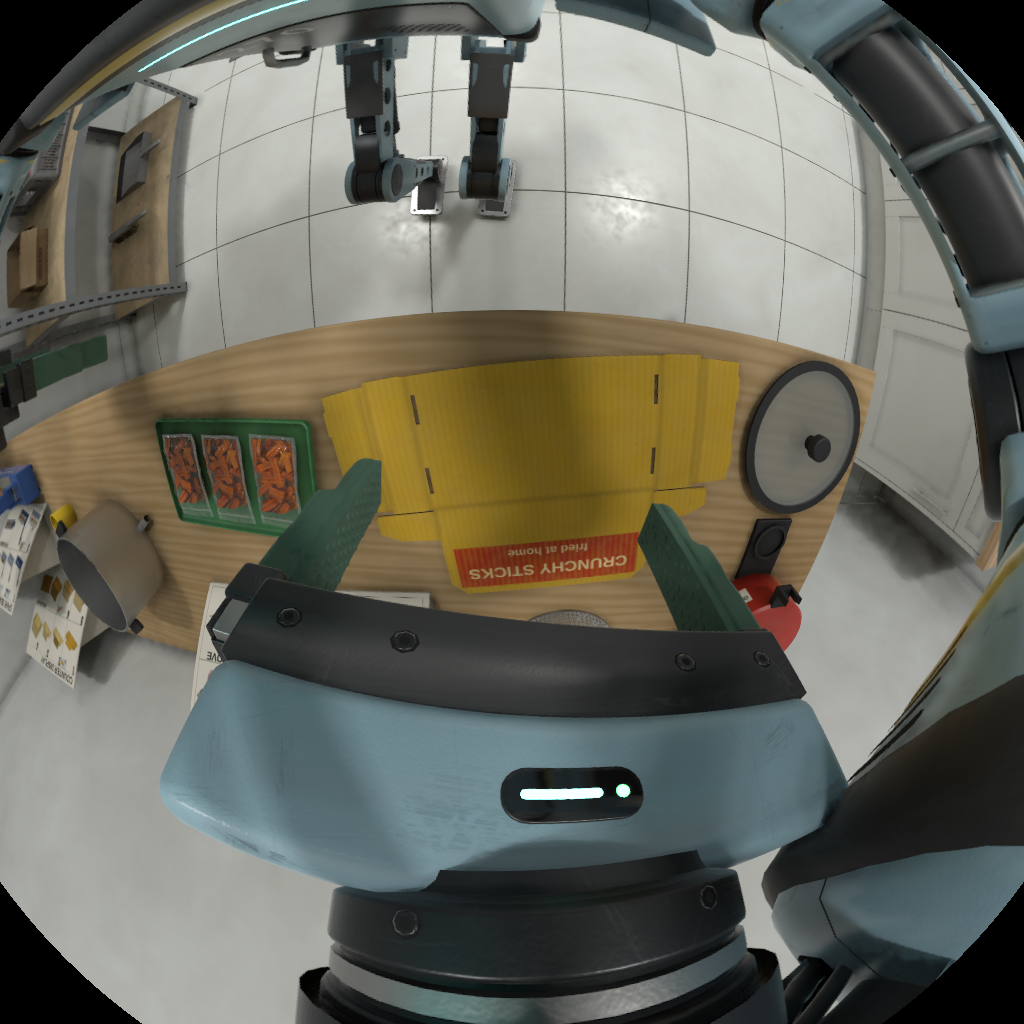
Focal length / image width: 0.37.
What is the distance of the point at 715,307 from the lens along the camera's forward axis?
100.5 centimetres

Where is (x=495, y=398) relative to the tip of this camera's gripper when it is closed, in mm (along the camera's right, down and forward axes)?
(-20, -115, 235)

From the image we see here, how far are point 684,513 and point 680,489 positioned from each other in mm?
38

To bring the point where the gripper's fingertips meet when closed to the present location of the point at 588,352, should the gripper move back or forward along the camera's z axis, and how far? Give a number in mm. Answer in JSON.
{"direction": "forward", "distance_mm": 213}

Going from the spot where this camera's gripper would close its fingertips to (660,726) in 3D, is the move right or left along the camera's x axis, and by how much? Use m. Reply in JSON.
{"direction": "right", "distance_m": 0.021}

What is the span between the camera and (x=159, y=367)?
101.2cm

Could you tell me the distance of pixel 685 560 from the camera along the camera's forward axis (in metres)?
0.120

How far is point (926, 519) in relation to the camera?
1038 mm

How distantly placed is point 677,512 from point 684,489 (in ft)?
0.111

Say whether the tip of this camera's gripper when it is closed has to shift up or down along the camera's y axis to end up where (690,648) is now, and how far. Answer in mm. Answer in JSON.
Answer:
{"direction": "down", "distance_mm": 31}

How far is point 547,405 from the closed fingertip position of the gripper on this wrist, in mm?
266

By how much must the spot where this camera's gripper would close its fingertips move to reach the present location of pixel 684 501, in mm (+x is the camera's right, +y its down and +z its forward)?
(219, -10, 302)

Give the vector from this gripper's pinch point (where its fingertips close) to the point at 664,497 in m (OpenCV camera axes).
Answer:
(0.189, -0.014, 0.299)

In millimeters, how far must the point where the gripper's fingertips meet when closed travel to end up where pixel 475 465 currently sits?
282

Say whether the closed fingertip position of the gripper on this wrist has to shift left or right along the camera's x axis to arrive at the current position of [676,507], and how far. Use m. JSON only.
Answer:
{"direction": "right", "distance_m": 0.209}

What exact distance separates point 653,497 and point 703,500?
0.243 feet

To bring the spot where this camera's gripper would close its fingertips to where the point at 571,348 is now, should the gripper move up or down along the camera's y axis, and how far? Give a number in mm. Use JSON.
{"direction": "up", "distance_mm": 164}

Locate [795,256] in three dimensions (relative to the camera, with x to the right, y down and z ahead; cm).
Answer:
(101.1, -91.1, 87.0)

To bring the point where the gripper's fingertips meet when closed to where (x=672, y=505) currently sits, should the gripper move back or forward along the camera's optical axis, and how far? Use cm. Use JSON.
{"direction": "forward", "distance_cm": 30.5}

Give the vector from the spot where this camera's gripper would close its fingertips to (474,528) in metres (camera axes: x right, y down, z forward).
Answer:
(-0.049, 0.024, 0.317)
